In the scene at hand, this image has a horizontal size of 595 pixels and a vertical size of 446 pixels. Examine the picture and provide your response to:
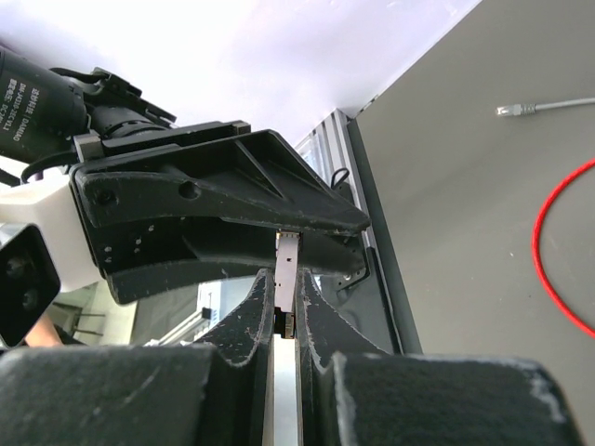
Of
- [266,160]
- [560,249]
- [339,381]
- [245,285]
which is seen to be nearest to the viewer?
[339,381]

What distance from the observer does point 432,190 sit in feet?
1.717

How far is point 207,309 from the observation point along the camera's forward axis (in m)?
0.919

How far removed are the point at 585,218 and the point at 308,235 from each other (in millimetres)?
332

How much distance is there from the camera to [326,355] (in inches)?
2.58

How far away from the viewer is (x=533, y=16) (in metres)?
0.486

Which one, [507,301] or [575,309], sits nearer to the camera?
[575,309]

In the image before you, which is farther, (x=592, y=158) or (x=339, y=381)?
(x=592, y=158)

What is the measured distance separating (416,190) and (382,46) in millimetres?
330

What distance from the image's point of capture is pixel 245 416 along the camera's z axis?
0.163 feet

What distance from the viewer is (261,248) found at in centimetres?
18.5

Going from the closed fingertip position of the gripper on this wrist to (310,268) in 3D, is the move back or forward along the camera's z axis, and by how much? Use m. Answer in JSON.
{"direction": "forward", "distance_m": 0.026}

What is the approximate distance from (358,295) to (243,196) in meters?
0.434

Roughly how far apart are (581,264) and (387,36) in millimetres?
528

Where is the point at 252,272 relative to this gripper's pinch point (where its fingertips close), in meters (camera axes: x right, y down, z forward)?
(-0.019, 0.003, 0.036)

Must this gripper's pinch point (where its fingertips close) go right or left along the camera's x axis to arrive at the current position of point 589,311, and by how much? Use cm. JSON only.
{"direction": "right", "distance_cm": 27.6}

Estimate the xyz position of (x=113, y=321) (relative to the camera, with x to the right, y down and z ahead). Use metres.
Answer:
(-2.032, 1.051, 4.002)

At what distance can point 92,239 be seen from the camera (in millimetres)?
167

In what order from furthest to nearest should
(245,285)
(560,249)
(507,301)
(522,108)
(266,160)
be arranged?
1. (245,285)
2. (522,108)
3. (507,301)
4. (560,249)
5. (266,160)

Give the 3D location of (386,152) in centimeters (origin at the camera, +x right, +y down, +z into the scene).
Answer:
(15.4, -12.7, 63.0)

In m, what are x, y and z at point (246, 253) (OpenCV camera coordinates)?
(-0.025, 0.013, 0.181)

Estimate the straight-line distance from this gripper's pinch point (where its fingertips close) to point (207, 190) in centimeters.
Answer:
5.1

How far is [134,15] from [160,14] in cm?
4.4

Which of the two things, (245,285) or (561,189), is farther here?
(245,285)

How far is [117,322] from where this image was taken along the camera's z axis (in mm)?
3927

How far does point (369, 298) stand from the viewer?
0.543 metres

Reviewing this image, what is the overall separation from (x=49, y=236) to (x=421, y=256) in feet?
1.455
